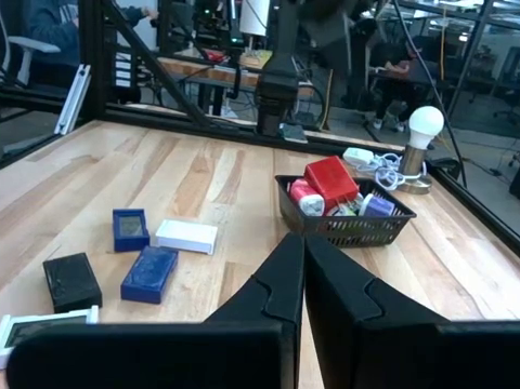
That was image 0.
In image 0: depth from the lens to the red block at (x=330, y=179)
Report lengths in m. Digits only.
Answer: 0.421
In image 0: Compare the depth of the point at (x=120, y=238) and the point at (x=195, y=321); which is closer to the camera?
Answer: point at (x=195, y=321)
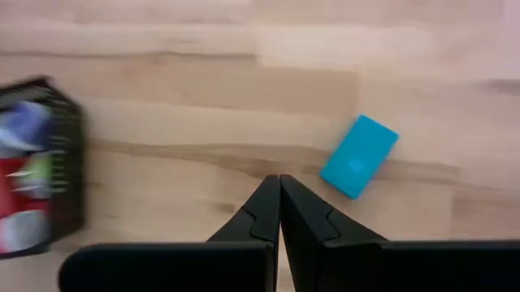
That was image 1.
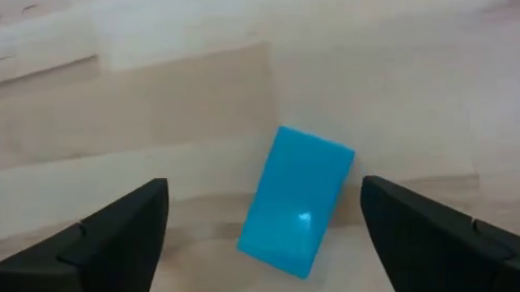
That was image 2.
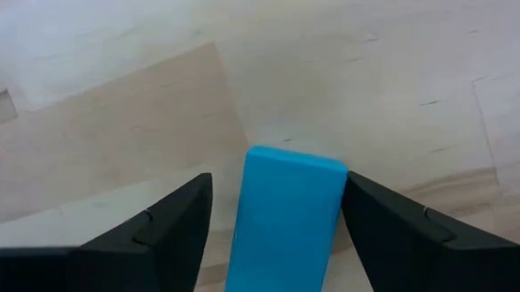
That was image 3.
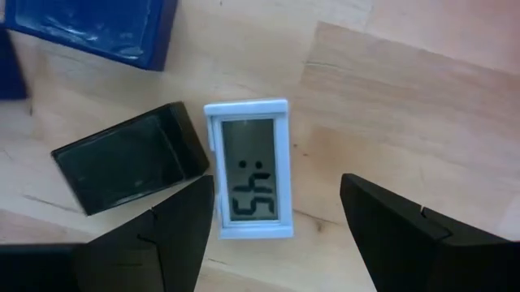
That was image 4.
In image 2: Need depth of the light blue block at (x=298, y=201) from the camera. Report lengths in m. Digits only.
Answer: 0.162
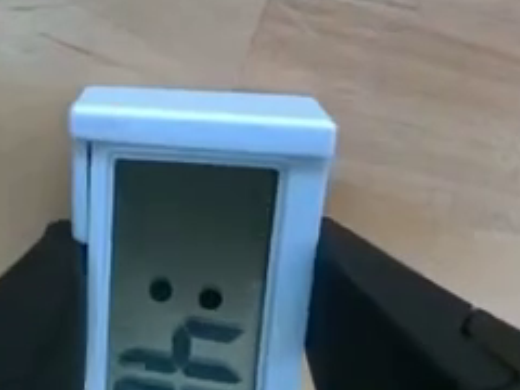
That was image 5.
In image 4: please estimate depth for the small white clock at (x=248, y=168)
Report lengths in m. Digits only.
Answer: 0.118
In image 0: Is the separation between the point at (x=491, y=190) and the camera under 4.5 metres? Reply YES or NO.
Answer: YES
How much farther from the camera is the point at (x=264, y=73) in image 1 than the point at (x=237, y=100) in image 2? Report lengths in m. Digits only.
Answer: 0.077
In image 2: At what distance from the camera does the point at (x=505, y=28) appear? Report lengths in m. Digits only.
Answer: 0.155
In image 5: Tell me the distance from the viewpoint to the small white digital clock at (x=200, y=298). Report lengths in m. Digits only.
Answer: 0.102
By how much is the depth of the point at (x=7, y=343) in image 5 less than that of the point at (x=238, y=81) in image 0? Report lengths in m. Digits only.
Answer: 1.569
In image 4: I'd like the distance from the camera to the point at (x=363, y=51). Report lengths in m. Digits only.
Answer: 0.118
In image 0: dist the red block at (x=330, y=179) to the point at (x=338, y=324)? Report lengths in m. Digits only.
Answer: 0.361
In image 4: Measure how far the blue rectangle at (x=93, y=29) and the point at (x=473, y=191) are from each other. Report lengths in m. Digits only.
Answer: 0.187
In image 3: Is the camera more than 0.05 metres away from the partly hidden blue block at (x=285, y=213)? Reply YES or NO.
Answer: YES
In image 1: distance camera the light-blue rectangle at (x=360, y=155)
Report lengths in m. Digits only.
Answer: 0.216
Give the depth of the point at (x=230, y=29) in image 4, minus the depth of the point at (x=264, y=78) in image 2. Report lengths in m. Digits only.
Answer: -0.059
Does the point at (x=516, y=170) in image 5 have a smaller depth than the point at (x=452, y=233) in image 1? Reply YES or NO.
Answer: YES
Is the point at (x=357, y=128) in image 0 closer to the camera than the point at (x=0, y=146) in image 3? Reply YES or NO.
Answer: NO
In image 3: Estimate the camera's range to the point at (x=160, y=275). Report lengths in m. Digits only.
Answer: 0.062
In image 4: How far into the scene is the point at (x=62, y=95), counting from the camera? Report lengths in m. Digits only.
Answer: 0.127
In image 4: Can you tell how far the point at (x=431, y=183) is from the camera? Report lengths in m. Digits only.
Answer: 0.131
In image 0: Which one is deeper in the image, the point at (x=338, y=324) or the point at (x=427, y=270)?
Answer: point at (x=427, y=270)
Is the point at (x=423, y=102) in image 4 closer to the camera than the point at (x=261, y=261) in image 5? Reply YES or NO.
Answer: NO
